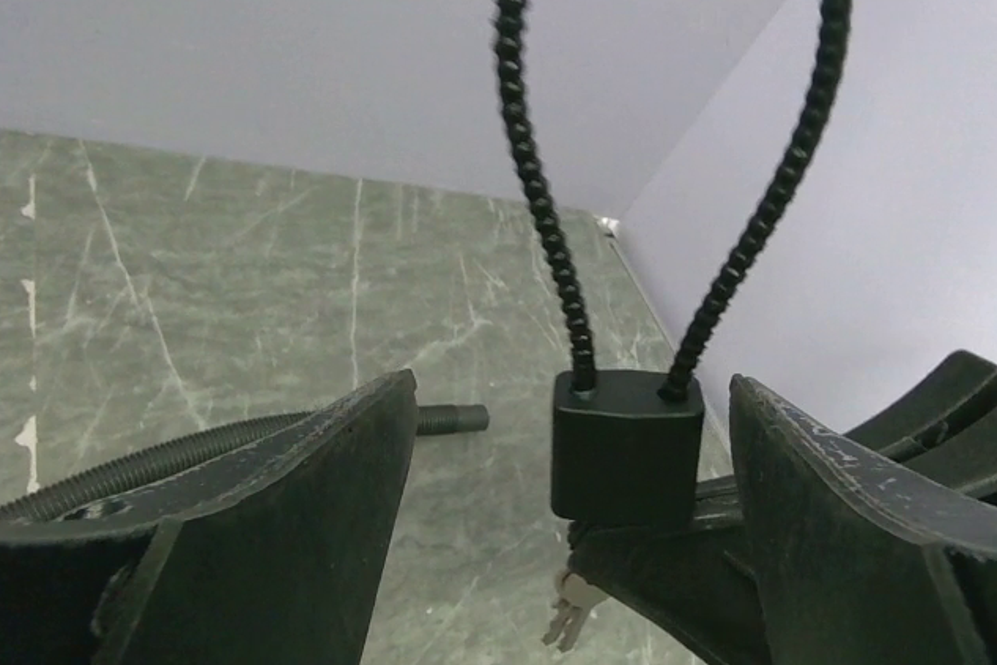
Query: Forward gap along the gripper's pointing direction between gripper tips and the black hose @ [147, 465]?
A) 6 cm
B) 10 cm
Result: B
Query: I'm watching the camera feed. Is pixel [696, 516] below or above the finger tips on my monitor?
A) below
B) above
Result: A
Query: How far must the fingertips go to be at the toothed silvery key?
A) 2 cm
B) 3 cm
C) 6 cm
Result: C
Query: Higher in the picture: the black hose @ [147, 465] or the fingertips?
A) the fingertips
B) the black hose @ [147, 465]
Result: A
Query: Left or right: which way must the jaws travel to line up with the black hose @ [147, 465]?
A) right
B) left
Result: B
